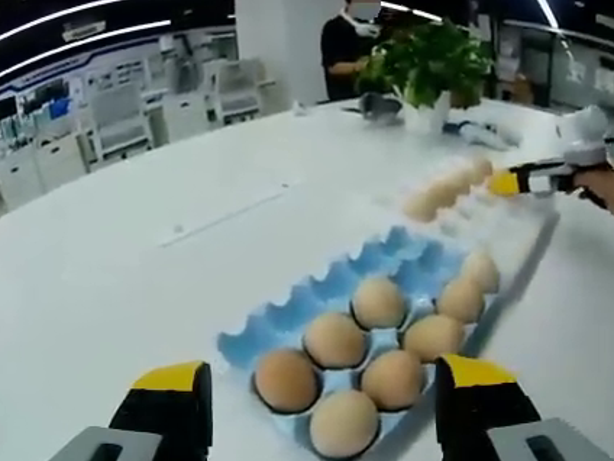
distance from camera to pixel <451, 439>? -> Maybe 2.6 inches.
distance from camera to pixel <474, 225>? -> Maybe 13.2 inches.
distance from camera to pixel <183, 47>? -> Maybe 208.1 inches.
distance from camera to pixel <419, 281>? -> Maybe 11.0 inches.
distance from camera to pixel <141, 392>? -> Maybe 3.1 inches.
